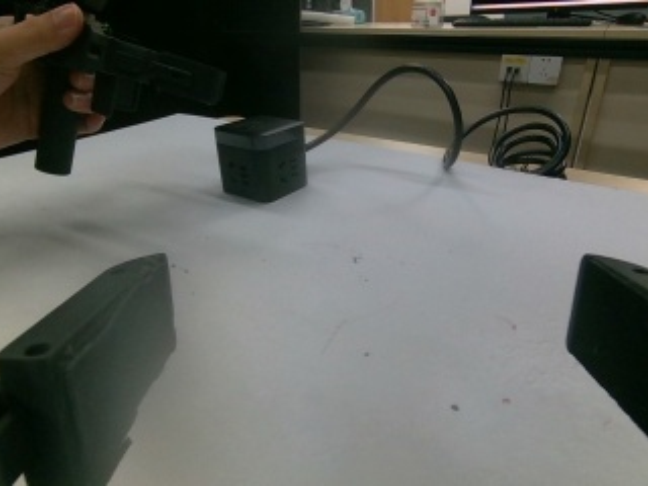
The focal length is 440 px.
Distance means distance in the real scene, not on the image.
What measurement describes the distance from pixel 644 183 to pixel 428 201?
25.0 centimetres

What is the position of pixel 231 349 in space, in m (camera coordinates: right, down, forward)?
(-0.044, 0.052, 0.214)

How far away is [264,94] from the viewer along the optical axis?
1280mm

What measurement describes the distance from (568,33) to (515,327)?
1331 millimetres

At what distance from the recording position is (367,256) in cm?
28.7

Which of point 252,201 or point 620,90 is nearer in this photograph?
point 252,201

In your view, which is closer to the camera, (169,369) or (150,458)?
(150,458)

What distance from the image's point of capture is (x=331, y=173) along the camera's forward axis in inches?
16.65

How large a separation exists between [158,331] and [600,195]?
0.381 metres

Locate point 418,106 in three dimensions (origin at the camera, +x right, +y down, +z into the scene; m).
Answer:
(0.336, -0.487, 1.561)

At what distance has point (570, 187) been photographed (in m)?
0.373

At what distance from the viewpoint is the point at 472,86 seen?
1.430 m

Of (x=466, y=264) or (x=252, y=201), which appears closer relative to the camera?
(x=466, y=264)

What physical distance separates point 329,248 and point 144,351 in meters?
0.221

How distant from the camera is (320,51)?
1.687 metres

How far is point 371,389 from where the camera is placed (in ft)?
0.618

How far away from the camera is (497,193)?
14.43 inches

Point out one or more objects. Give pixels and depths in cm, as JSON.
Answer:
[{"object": "coil", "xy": [531, 138], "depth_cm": 45.9}, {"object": "block", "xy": [260, 156], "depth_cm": 34.9}]
